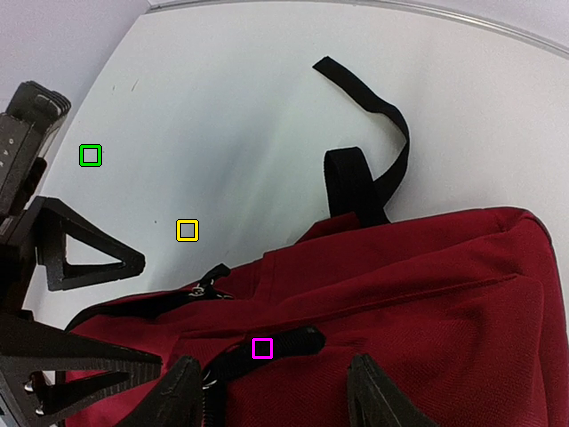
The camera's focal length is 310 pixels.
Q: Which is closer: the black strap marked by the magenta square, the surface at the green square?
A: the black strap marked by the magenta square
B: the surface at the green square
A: A: the black strap marked by the magenta square
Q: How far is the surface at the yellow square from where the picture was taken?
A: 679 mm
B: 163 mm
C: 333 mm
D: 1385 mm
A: C: 333 mm
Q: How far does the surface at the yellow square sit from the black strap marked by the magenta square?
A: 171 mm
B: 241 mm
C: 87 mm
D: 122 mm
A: B: 241 mm
